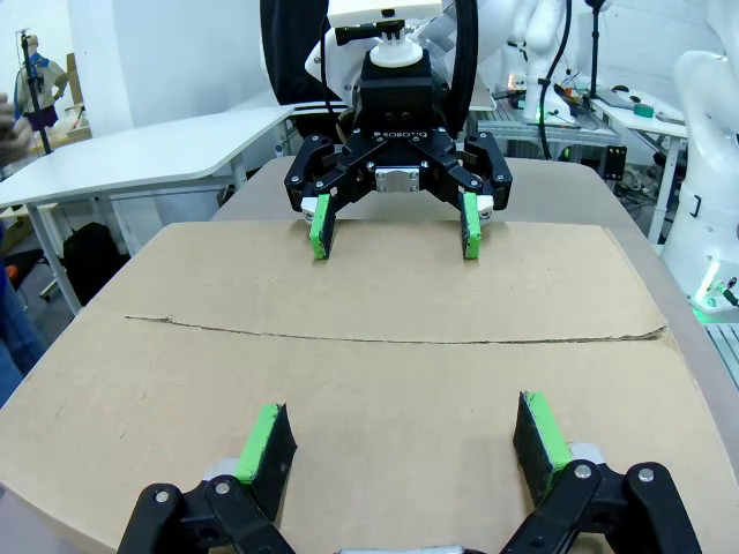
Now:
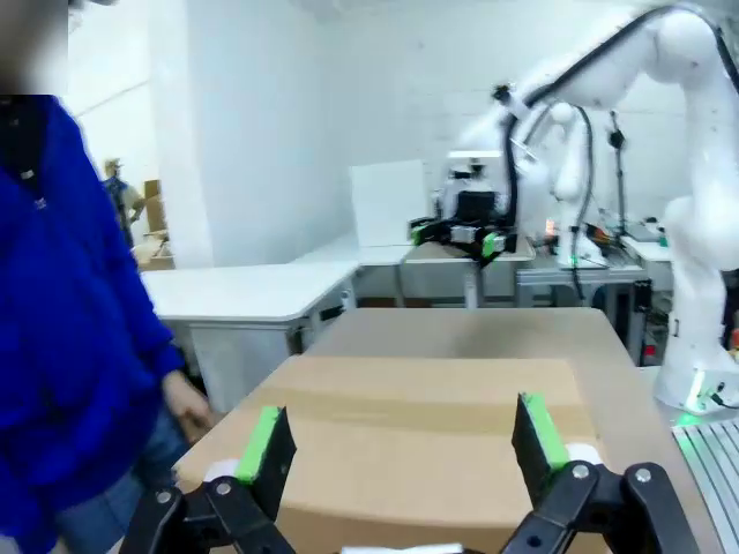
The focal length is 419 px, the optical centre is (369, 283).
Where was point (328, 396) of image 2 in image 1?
[213, 297]
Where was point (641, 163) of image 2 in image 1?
[613, 32]
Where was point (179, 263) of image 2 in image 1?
[96, 132]
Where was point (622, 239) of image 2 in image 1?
[593, 102]
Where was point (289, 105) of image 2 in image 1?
out of view
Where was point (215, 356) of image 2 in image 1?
[141, 229]
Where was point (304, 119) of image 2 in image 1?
out of view
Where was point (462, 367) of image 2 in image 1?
[443, 237]
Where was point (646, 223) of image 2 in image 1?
[616, 90]
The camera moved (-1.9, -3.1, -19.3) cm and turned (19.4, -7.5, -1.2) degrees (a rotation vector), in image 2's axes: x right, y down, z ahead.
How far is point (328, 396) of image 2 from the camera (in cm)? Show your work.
Same point in image 1: (213, 297)
Lens distortion: too large to triangulate
Estimated depth: about 42.1 cm
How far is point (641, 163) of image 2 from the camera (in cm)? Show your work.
Same point in image 1: (613, 32)
Lens distortion: too large to triangulate
Estimated depth: about 290.2 cm
